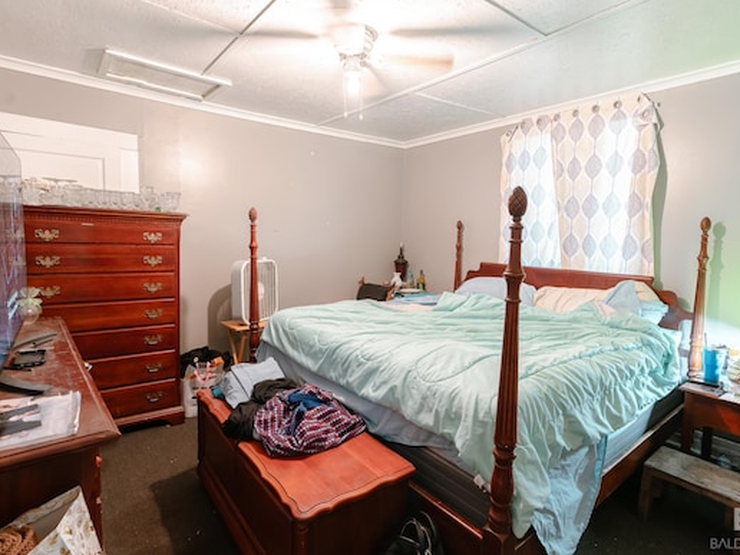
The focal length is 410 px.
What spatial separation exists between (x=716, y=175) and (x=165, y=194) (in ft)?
12.1

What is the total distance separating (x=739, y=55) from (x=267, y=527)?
11.3 feet

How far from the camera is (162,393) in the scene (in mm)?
2944

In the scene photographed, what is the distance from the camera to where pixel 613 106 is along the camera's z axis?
2.92 meters

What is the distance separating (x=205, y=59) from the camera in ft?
8.32

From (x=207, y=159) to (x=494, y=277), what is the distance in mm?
2685

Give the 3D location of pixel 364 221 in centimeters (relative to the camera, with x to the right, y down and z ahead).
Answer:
(-5, -63, 456)

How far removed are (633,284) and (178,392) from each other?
3227 millimetres

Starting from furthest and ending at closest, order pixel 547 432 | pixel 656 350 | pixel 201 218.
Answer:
pixel 201 218, pixel 656 350, pixel 547 432

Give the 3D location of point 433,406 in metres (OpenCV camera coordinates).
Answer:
(0.24, 0.48, 1.55)

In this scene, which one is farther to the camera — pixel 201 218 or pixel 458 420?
pixel 201 218

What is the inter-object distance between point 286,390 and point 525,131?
2886mm

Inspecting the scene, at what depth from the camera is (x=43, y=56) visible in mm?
2584

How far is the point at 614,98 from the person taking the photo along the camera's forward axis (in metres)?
2.93

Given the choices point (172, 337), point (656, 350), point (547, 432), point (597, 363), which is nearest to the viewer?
point (547, 432)

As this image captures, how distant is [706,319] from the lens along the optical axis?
2.62 meters

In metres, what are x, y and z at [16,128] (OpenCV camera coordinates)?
(-2.34, -0.99, 2.74)

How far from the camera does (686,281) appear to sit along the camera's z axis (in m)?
2.70

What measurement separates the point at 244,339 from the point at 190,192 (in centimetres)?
130

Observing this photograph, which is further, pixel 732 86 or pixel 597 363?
pixel 732 86

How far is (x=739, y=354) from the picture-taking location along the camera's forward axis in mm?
2478

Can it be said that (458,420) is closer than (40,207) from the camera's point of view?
Yes

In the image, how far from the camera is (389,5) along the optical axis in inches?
73.7
